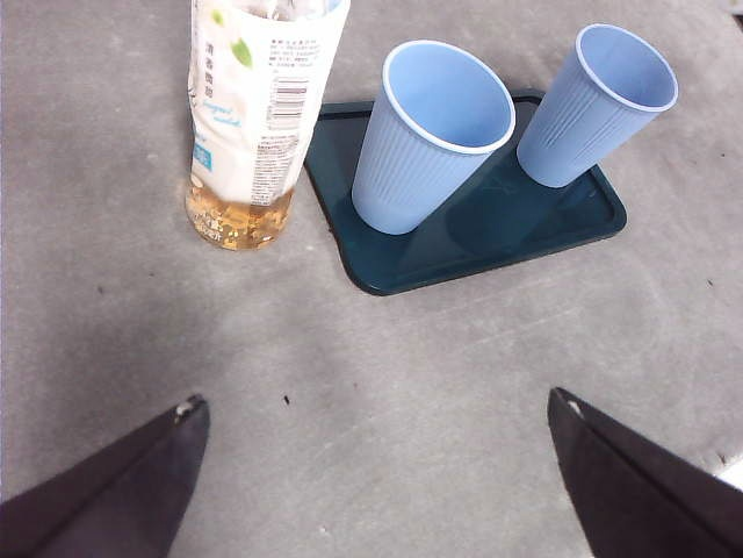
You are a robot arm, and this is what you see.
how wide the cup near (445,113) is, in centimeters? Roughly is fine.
8 centimeters
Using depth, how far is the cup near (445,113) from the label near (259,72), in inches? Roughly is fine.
6 inches
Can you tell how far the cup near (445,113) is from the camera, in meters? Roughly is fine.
0.35 meters
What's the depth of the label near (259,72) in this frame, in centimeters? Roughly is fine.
22 centimeters
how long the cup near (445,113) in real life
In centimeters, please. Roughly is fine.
12 centimeters
